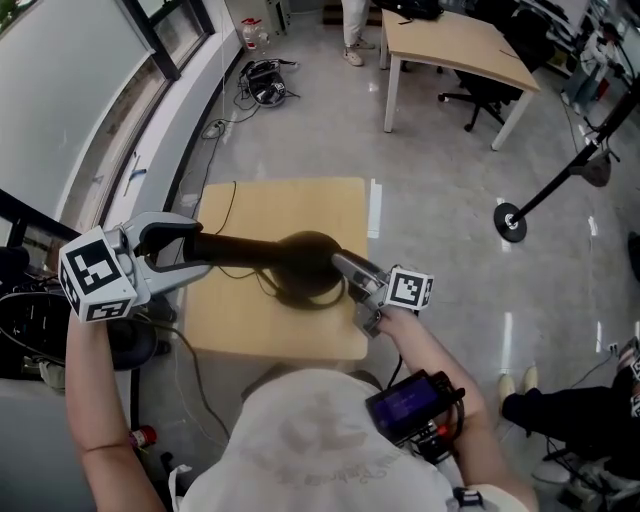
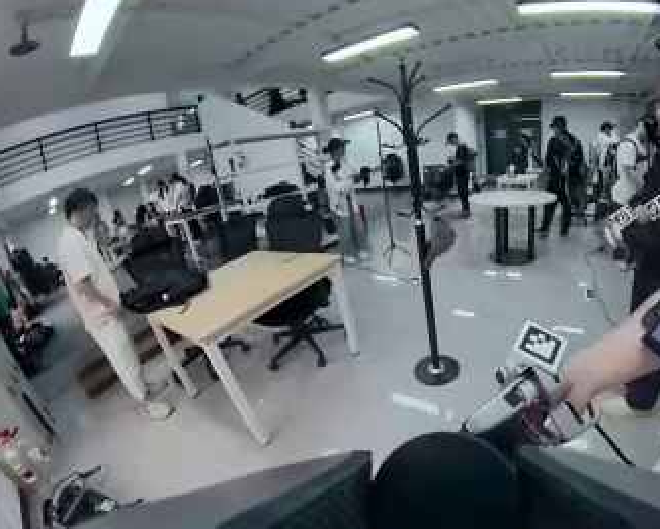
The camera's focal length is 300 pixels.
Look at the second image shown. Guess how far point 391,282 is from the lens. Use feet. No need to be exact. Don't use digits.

eleven feet

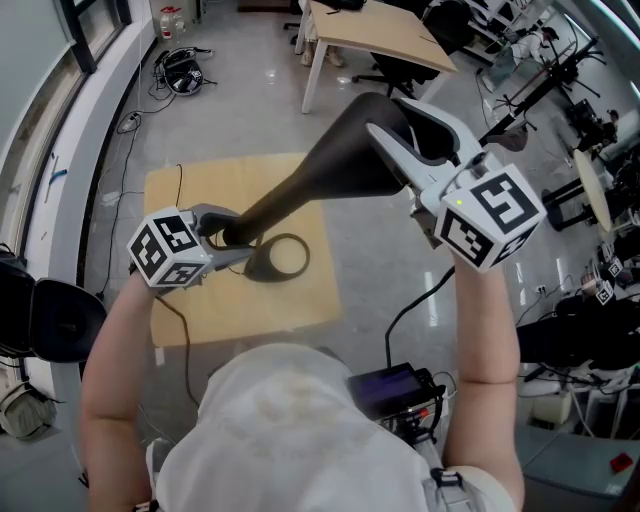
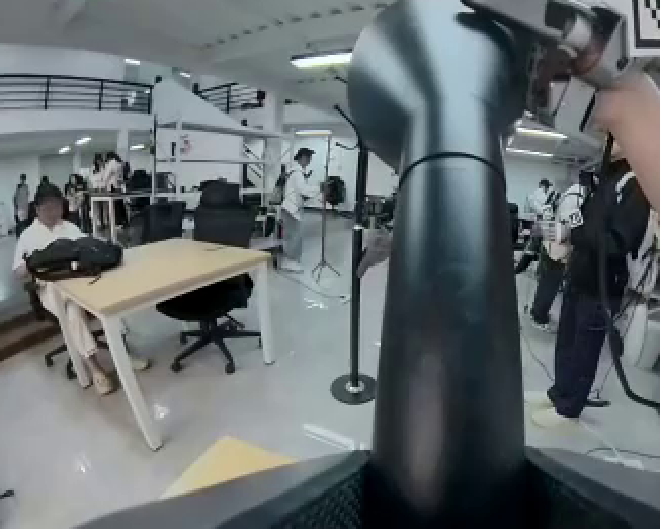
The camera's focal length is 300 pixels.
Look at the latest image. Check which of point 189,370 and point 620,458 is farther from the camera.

point 189,370

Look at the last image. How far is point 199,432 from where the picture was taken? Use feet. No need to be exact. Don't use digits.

five feet

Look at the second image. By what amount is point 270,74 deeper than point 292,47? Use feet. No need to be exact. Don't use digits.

three feet

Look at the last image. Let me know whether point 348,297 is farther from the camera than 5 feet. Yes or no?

yes

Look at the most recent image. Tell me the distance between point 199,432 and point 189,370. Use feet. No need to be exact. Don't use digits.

two feet

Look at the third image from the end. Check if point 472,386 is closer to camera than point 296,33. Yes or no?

yes

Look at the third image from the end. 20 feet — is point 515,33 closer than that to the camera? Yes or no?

yes

